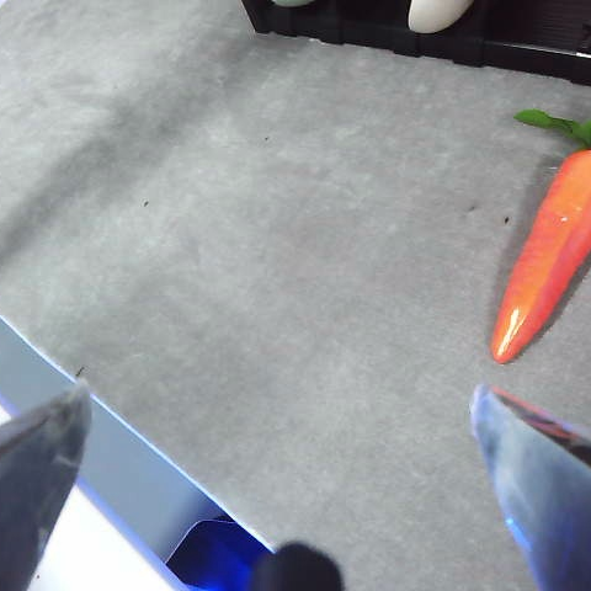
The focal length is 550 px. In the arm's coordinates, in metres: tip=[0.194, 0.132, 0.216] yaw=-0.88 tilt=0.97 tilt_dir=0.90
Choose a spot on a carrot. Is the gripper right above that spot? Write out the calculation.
Carrot: at (581, 200)
Where the gripper would land: (392, 541)
Offset right in the picture ≈ 0.130 m
Offset up in the picture ≈ 0.168 m
Picture right, in the arm's axes = (cos(yaw), sin(yaw)) = (cos(-0.88), sin(-0.88)) = (0.637, -0.771)
Picture up, in the arm's axes = (-sin(yaw), cos(yaw)) = (0.771, 0.637)
Move = offset right · picture right + offset up · picture up = 0.130 · (0.637, -0.771) + 0.168 · (0.771, 0.637) = (0.212, 0.007) m
Goal = tip + move = (0.194, 0.132) + (0.212, 0.007) = (0.406, 0.139) m
Distance to move = √(0.212² + 0.007²) = 0.212 m
Lined up (within 0.02 m)? 0.212 ≥ 0.02, so no
